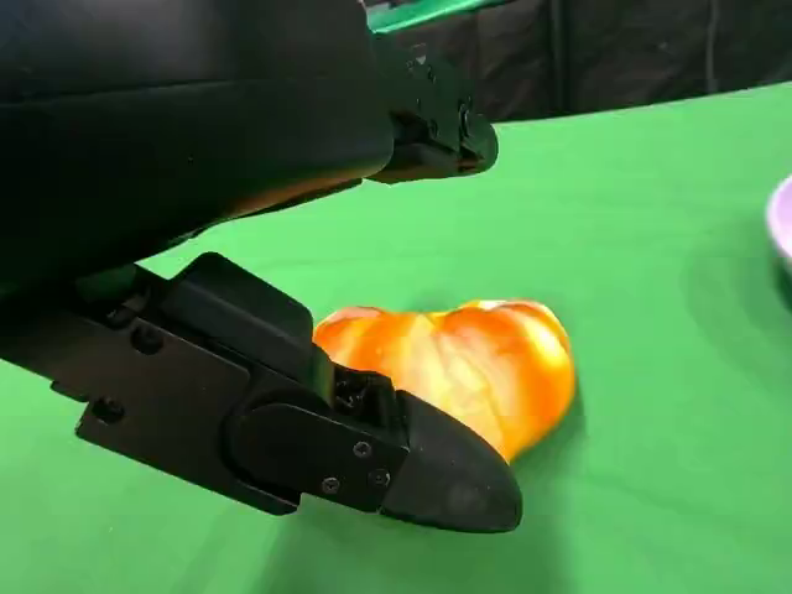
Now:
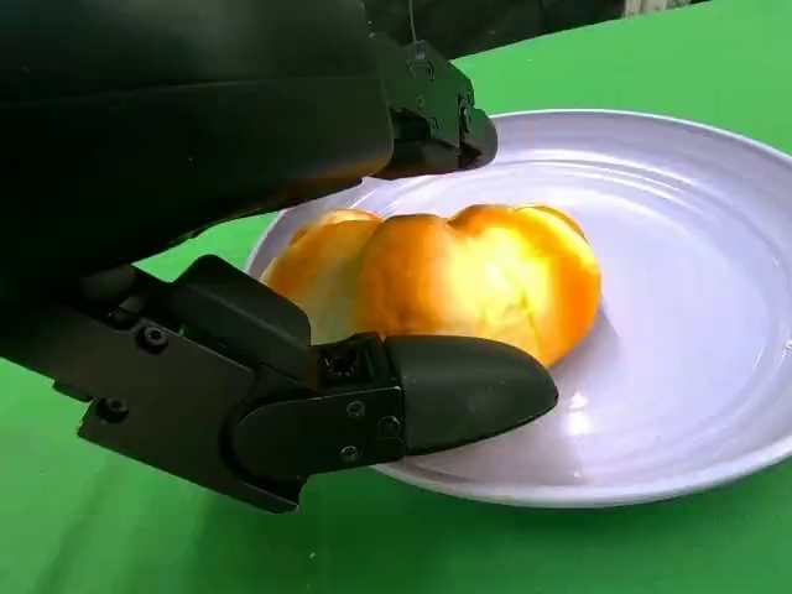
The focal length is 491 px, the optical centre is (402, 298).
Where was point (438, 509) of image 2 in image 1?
out of view
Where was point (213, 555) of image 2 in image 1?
out of view
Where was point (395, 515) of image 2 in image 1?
out of view
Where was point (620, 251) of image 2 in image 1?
out of view
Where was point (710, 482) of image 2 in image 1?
out of view
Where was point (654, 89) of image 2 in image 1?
out of view
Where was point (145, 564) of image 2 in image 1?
[766, 467]
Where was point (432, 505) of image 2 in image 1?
out of view
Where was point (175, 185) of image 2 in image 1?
on the gripper
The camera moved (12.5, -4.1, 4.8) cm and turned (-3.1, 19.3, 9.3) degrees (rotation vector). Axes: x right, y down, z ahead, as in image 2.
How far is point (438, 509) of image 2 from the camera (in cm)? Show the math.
In image 1: out of view, so can't triangulate
Depth by eye ≈ 12.1 cm
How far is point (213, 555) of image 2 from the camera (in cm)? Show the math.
In image 1: out of view, so can't triangulate
Depth by eye ≈ 12.2 cm
